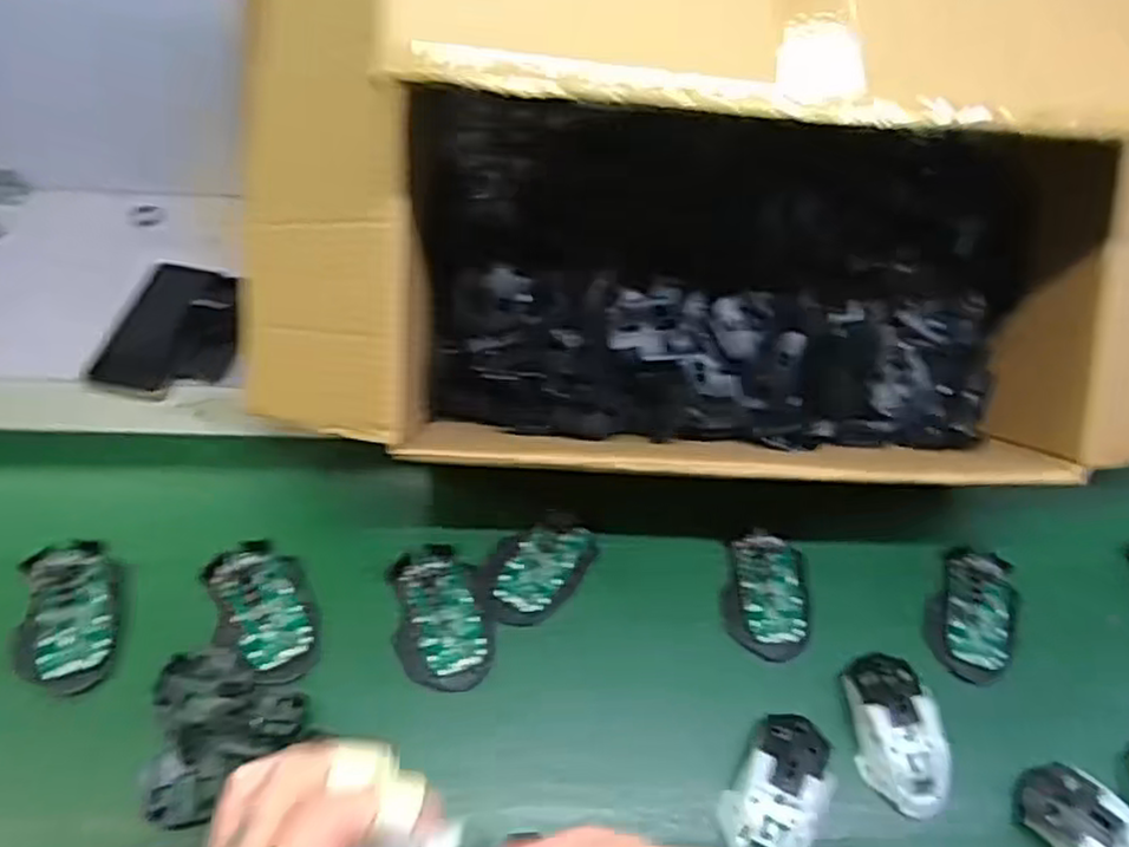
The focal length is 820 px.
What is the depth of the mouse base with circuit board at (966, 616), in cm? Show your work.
Endpoints: (974, 548), (974, 684)
Physical size ≈ 11.6 cm
Apparent size = 684 - 548 = 136 px
Depth = focal length * physical size / apparent size = 820 * 11.6 / 136 = 69.9 cm
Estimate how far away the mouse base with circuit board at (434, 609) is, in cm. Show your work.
Endpoints: (441, 543), (441, 692)
Physical size ≈ 11.6 cm
Apparent size = 692 - 543 = 149 px
Depth = focal length * physical size / apparent size = 820 * 11.6 / 149 = 63.8 cm
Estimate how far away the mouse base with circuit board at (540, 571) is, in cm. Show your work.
Endpoints: (494, 617), (585, 526)
Physical size ≈ 10.7 cm
Apparent size = sqrt((585 - 494)^2 + (617 - 526)^2) = 129 px
Depth = focal length * physical size / apparent size = 820 * 10.7 / 129 = 68.0 cm
